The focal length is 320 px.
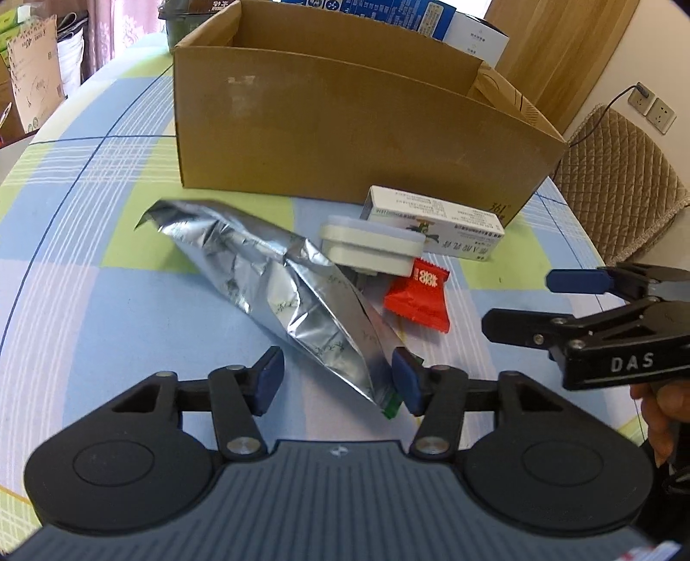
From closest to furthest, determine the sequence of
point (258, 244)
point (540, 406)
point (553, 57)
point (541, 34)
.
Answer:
point (540, 406)
point (258, 244)
point (541, 34)
point (553, 57)

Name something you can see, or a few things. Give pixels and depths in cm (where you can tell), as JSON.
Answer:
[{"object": "white plastic case", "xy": [371, 248], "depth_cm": 18.6}, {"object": "crumpled silver foil pouch", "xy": [276, 281], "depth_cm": 14.9}, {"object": "white carton", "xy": [436, 225], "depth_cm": 24.5}, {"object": "open brown cardboard box", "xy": [345, 130], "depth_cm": 21.3}, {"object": "red candy packet", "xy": [418, 300], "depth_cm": 20.4}, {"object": "quilted chair", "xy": [621, 181]}]

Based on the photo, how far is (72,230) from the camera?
0.190m

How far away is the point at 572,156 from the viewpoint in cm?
73.3

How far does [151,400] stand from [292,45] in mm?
393

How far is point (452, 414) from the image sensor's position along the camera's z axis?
2.76 inches

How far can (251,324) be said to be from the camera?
0.627ft

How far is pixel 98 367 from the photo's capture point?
0.144 meters

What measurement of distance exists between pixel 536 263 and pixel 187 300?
1.108ft

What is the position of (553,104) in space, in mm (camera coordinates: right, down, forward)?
(662, -526, 722)

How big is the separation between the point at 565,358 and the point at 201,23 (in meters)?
0.577

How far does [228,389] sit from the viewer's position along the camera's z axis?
0.086 meters

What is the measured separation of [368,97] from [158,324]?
198mm

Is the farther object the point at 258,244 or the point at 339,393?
the point at 339,393

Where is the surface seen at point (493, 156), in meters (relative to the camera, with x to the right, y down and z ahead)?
(0.131, -0.101, 0.237)

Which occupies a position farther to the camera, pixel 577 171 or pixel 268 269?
pixel 577 171

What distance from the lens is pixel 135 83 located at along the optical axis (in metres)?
0.333

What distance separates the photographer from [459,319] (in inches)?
9.25
